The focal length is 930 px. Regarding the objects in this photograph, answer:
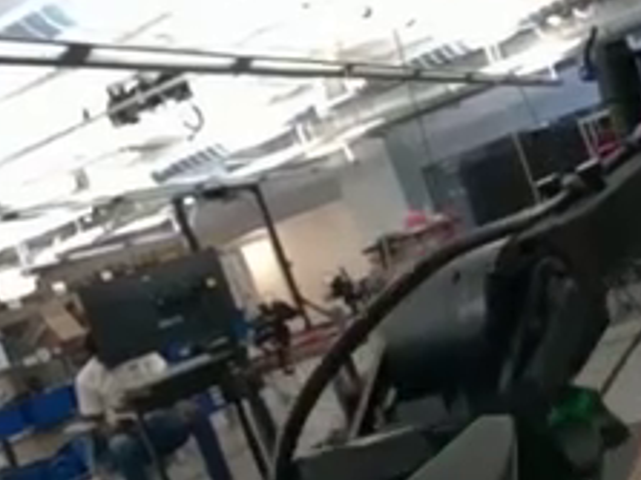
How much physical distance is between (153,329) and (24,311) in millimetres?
1409

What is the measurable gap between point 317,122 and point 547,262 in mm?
5143

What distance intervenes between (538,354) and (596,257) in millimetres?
63

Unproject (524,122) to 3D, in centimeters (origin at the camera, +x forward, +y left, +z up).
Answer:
(512.5, -114.0, 66.0)

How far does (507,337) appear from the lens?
33.2 centimetres

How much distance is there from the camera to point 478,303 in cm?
34.3

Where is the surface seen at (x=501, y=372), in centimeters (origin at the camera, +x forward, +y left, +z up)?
(32.9, -6.5, -4.8)

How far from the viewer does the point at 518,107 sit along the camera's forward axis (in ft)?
16.849

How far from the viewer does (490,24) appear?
506.9 cm

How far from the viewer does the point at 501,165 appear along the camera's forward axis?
201.97 inches

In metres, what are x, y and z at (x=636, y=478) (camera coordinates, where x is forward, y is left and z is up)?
(3.124, -1.113, -0.845)

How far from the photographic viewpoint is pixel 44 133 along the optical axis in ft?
18.395

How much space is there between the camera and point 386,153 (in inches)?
210.59

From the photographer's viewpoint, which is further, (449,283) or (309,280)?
(309,280)

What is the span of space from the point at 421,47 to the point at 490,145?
0.655m

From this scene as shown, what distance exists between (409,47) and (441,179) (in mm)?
744

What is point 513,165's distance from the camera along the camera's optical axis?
510.4 cm

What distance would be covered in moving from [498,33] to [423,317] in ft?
16.208

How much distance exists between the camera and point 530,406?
0.313 meters
